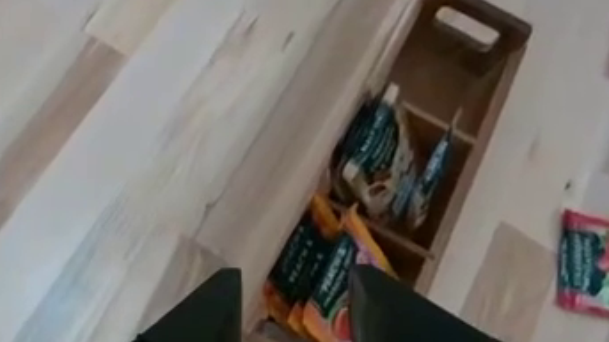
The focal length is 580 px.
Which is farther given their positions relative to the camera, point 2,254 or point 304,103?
point 304,103

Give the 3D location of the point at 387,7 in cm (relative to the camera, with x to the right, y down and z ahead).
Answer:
(5.9, -11.8, 42.9)

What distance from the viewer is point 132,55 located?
0.372 metres

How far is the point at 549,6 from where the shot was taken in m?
0.462

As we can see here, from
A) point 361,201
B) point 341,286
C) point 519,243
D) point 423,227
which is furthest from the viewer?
point 519,243

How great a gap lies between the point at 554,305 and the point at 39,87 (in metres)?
0.353

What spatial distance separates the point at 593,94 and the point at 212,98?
0.910 feet

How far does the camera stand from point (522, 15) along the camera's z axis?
453 millimetres

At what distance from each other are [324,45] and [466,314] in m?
0.201

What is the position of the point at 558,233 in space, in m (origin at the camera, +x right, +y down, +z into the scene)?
(0.166, 0.041, 0.395)

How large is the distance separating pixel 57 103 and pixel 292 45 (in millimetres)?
160

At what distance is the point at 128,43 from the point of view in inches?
14.74

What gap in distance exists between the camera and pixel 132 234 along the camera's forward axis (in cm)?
33.2

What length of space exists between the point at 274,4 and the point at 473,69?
0.144 metres

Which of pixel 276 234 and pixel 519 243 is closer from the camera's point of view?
pixel 276 234

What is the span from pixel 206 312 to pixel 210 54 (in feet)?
1.059

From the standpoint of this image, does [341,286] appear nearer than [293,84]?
Yes

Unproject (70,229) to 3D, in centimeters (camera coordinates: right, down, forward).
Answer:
(-13.8, 3.4, 32.5)

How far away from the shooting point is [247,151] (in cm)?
36.7

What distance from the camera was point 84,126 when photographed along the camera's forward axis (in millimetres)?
348

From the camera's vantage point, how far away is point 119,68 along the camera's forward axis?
367mm

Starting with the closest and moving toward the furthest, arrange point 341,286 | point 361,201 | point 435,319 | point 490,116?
point 435,319
point 341,286
point 361,201
point 490,116

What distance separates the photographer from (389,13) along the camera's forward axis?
42.8cm
